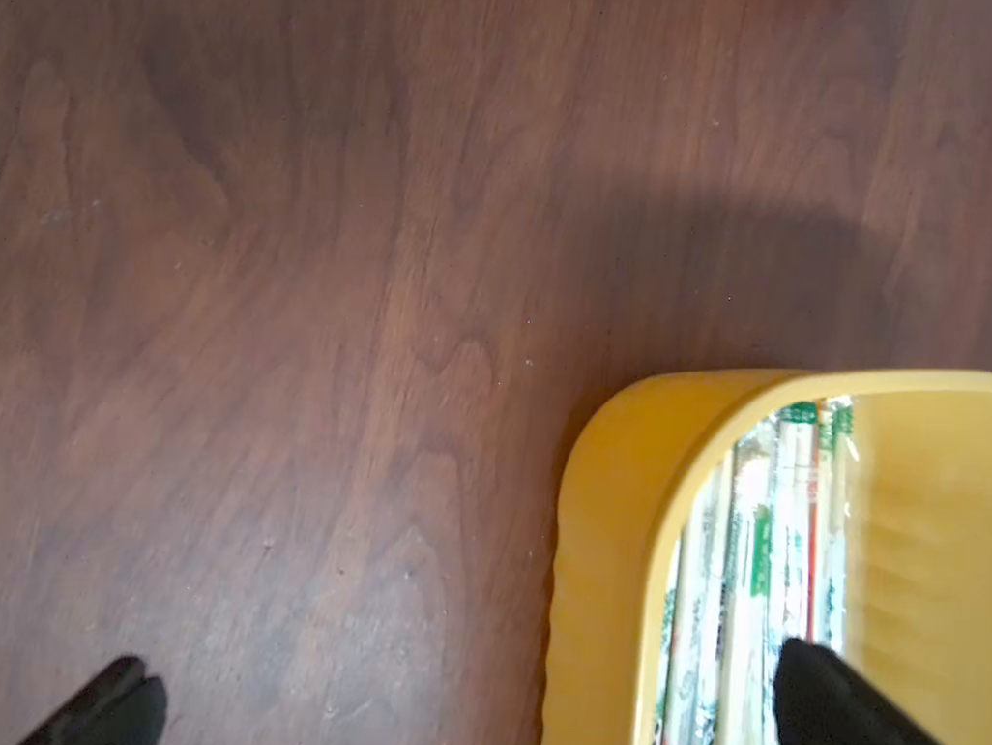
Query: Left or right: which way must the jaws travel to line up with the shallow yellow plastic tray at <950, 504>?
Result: Right.
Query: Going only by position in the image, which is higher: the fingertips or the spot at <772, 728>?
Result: The fingertips.
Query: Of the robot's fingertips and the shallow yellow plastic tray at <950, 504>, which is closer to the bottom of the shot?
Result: The robot's fingertips.
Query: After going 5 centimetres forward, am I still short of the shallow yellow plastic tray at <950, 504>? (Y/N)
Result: Y.
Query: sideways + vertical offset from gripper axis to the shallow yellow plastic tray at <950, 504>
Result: Right 17.1 centimetres and down 8.2 centimetres.
